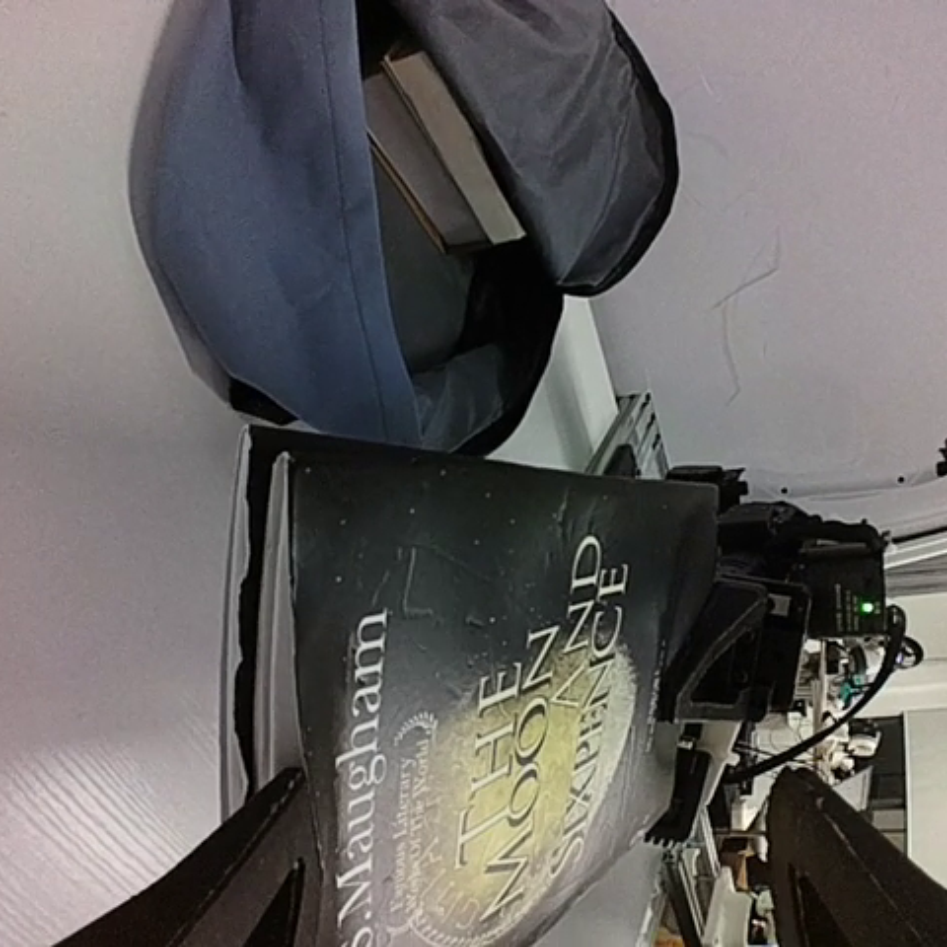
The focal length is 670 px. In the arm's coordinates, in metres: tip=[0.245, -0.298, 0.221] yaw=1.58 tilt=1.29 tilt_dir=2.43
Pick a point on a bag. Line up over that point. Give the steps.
Bag: at (267, 241)
Going straight down, the gripper lands at: (380, 783)
Gap right in the image: about 0.053 m, after correcting for the viewing angle (in raw pixels, the point is left of the landing spot)
Gap up in the image: about 0.207 m
Image right, in the arm's axes = (cos(yaw), sin(yaw)) = (cos(1.58), sin(1.58)) = (-0.009, 1.000)
Image up, in the arm's axes = (-sin(yaw), cos(yaw)) = (-1.000, -0.009)
Move = gap right * image right + gap up * image up = 0.053 * (-0.009, 1.000) + 0.207 * (-1.000, -0.009) = (-0.207, 0.051) m
Target = tip + move = (0.245, -0.298) + (-0.207, 0.051) = (0.038, -0.247) m
Distance to move = sqrt((-0.207)^2 + 0.051^2) = 0.213 m
Lined up before moving (within 0.02 m)? 0.213 >= 0.02, so no
